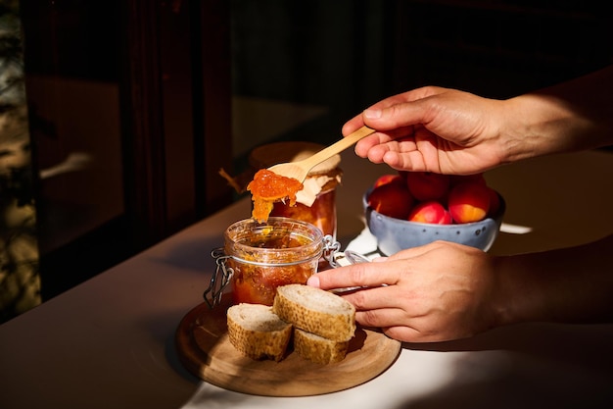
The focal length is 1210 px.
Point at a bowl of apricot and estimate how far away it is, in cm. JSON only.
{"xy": [432, 210], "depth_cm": 126.5}
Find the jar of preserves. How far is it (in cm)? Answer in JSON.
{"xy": [266, 258], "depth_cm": 113.4}
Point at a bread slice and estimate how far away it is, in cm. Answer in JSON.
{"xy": [315, 311], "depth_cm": 107.0}
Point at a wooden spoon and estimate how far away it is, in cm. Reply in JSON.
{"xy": [319, 156], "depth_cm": 120.7}
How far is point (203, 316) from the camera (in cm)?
114.9
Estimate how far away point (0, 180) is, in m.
1.277
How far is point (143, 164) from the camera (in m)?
1.408
